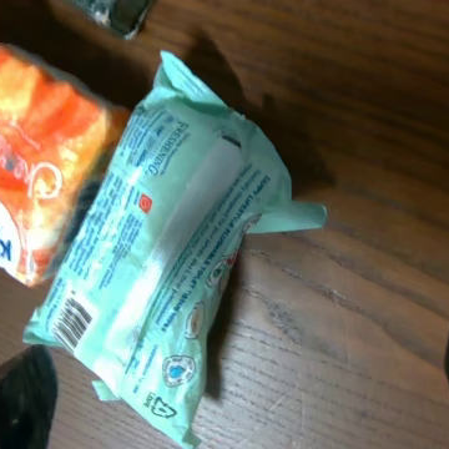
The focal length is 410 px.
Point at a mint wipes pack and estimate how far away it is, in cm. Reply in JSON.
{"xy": [196, 188], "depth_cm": 12.5}
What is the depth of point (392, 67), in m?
0.139
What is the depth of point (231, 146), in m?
0.125
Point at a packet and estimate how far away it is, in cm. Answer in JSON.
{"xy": [40, 132], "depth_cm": 13.7}
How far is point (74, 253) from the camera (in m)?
0.146
